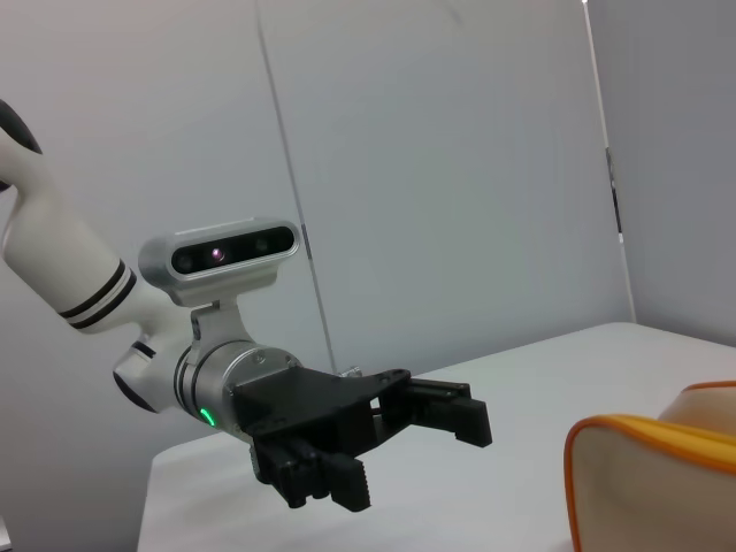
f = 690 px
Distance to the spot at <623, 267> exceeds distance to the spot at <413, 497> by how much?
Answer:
14.8 inches.
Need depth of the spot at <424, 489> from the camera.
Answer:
23.1 inches.
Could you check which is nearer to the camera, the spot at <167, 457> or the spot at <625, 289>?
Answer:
The spot at <167, 457>.
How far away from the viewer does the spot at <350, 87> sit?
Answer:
33.7 inches.
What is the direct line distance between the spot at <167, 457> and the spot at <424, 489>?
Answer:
14.2 inches.
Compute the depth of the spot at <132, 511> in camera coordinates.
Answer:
33.8 inches.
